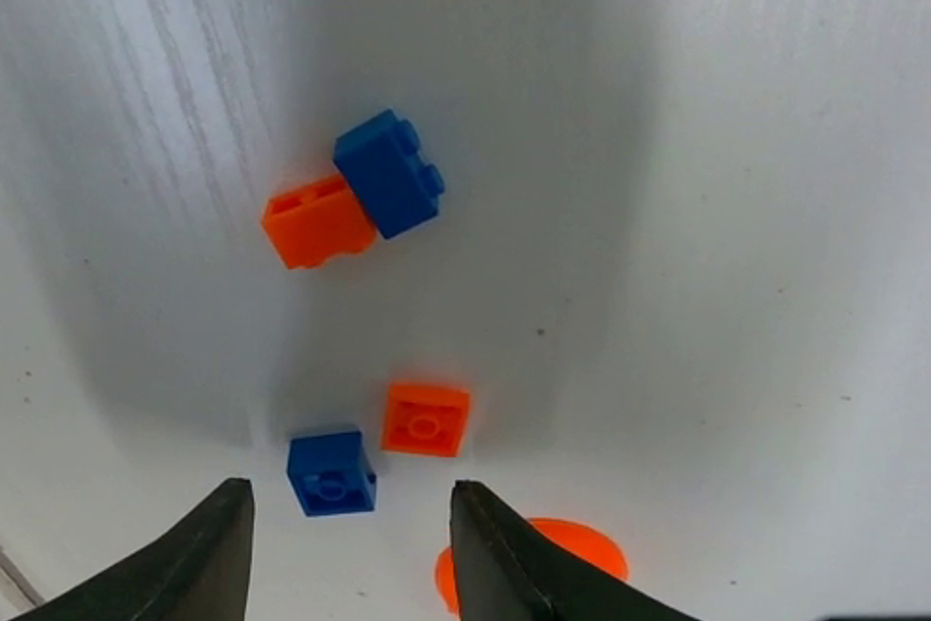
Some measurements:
**how far ahead along the gripper direction is the blue brick @ (x=333, y=473)
[cm] Leave out the unit.**
0.8

**how much to nudge the hand left or right for the blue brick @ (x=333, y=473)
[cm] Leave out the unit. Positive means right.**
-0.3

